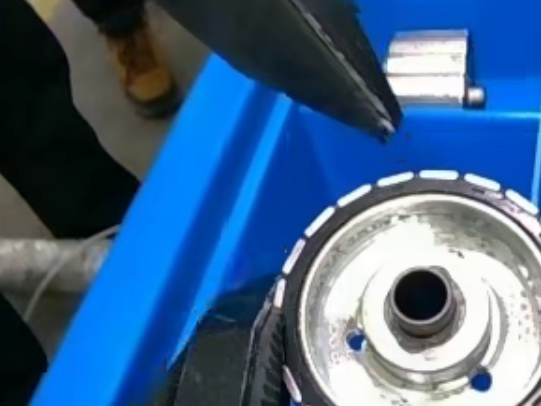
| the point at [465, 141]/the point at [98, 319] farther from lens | The point at [465, 141] |
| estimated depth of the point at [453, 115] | 6 in |
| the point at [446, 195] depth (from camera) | 4 in |
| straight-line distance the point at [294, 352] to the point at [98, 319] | 2 in |
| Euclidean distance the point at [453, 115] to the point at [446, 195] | 3 in |
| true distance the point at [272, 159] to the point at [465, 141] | 2 in |
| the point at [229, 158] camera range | 6 in |
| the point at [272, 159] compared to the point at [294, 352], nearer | The point at [294, 352] |
